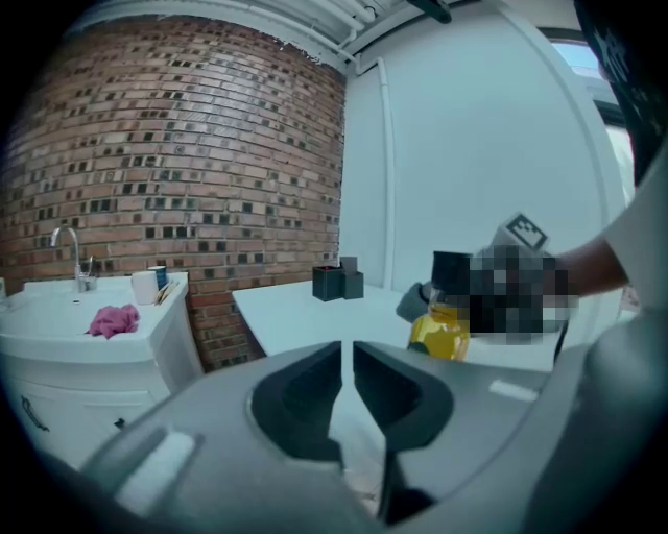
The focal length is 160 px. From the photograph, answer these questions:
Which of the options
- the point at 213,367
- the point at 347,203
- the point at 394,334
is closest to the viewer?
the point at 394,334

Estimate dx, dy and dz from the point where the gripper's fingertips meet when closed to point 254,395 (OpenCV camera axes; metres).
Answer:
(-0.041, -0.003, -0.065)

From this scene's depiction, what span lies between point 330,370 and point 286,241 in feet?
2.51

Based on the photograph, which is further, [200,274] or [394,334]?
[200,274]

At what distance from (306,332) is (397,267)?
20.89 inches

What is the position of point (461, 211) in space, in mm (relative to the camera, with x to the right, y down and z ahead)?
(468, -208, 502)

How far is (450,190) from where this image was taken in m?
0.52

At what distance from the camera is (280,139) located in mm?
654

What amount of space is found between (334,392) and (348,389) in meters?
0.14

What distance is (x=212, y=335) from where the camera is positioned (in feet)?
1.88

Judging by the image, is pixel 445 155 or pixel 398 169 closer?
pixel 445 155

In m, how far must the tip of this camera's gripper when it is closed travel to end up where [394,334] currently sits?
0.29

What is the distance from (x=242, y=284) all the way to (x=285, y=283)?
0.715 ft

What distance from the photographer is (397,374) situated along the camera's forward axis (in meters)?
0.06

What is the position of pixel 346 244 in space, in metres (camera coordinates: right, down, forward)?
(0.033, -0.125, 0.954)

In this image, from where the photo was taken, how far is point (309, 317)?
418 mm

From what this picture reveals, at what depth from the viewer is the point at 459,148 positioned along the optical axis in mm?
461

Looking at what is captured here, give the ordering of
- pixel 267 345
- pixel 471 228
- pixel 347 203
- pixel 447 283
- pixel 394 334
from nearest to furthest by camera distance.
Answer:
pixel 447 283
pixel 267 345
pixel 394 334
pixel 471 228
pixel 347 203

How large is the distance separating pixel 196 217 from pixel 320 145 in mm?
777

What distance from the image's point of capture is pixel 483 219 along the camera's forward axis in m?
0.45

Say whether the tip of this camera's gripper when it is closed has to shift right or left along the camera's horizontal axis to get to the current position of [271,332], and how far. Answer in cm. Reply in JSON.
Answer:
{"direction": "left", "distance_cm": 16.6}

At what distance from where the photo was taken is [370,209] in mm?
815

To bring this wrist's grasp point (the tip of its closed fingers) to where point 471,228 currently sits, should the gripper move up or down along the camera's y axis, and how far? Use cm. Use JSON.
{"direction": "up", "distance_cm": 18.9}

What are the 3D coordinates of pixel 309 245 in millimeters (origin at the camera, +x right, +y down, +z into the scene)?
(-175, -109, 870)

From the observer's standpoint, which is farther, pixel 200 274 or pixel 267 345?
pixel 200 274

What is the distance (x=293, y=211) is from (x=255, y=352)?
781 mm

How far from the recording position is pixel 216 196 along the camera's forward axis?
0.53 meters
